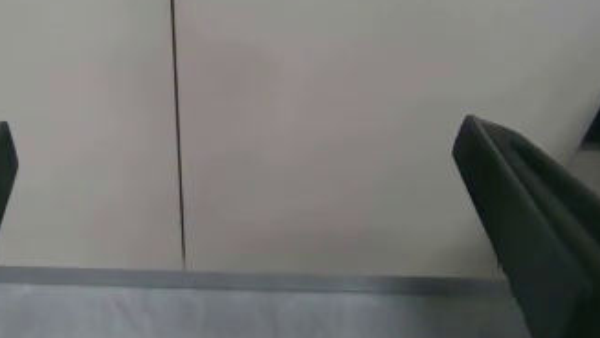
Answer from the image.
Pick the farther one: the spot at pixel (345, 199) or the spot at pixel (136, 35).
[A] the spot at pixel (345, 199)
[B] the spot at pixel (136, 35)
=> A
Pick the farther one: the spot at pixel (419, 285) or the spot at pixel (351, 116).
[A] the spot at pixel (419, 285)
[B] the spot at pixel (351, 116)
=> A
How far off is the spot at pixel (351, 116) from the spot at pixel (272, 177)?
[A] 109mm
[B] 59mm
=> A
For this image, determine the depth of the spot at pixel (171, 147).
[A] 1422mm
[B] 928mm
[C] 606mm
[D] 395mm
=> C
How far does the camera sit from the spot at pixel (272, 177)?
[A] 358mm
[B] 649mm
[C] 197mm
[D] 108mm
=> B
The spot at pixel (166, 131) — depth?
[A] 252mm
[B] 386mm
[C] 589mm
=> C
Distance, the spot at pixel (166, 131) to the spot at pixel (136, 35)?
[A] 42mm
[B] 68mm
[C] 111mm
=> C
